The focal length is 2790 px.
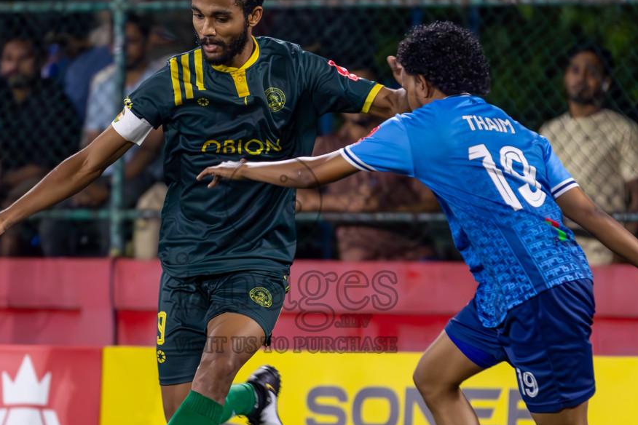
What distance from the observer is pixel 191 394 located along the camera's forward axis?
9888mm

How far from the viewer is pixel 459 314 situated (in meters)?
10.5

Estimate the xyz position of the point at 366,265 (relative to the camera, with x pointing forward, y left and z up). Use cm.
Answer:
(1561, -27, -30)

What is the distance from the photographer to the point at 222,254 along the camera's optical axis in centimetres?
1038

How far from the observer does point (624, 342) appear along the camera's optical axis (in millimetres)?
15343

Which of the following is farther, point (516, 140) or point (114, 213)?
point (114, 213)

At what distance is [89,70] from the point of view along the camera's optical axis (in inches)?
666

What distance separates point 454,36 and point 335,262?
222 inches

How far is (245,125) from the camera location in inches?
412

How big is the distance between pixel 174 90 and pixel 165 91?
0.03m

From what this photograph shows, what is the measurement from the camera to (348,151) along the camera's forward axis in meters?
9.70

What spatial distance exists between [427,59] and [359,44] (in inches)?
257

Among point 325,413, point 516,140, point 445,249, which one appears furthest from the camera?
point 445,249

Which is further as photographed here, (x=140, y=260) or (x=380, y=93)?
(x=140, y=260)

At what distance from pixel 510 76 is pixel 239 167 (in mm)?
6815

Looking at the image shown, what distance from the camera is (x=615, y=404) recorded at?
43.7ft

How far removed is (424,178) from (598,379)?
385cm

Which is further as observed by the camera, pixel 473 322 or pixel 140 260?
pixel 140 260

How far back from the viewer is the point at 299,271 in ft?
51.4

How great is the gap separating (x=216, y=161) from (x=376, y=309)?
5.16 metres

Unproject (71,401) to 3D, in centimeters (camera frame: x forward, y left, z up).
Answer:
(1422, 126, -97)

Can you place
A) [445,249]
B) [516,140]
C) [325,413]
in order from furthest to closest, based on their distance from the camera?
1. [445,249]
2. [325,413]
3. [516,140]

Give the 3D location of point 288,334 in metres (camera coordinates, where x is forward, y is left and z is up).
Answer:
(15.42, 0.17, -0.68)
